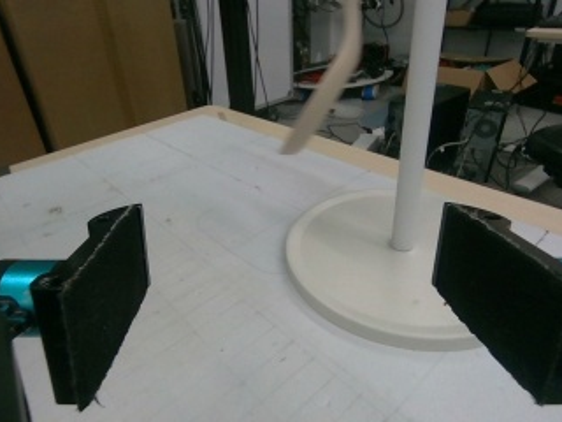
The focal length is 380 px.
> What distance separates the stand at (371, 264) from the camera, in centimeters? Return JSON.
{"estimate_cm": 32.9}
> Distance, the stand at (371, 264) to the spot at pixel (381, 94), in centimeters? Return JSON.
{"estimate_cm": 312.3}
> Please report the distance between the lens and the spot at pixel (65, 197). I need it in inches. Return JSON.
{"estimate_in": 19.0}
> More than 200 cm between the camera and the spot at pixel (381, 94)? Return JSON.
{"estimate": true}
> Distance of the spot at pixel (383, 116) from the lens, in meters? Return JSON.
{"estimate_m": 2.711}
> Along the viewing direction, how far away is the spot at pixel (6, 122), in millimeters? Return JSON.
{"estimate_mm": 1433}
